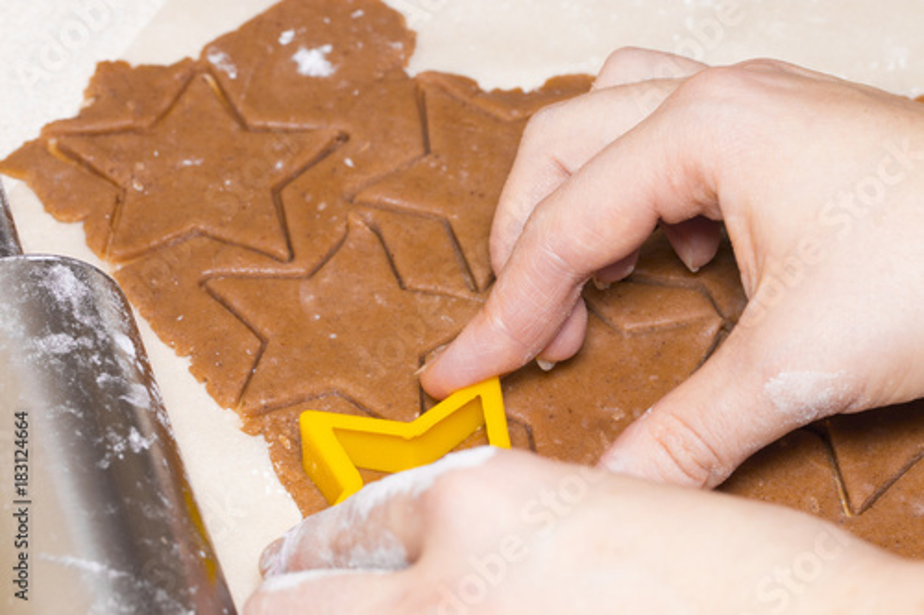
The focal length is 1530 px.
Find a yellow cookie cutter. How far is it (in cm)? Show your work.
Pixel: (396, 438)
Endpoints: (302, 462), (503, 410)
Apparent size = √((503 − 302)² + (462 − 410)²) = 208 px
Physical size ≈ 4.4 cm
Depth = focal length × physical size ÷ apparent size = 1530 × 4.4 ÷ 208 = 32.4 cm
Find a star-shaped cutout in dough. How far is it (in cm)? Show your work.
Pixel: (200, 174)
Endpoints: (67, 152), (337, 141)
Apparent size = √((337 − 67)² + (152 − 141)²) = 270 px
Physical size ≈ 6.7 cm
Depth = focal length × physical size ÷ apparent size = 1530 × 6.7 ÷ 270 = 38.0 cm
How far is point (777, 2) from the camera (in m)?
0.437
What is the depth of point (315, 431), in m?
0.319
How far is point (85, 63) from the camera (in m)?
0.415
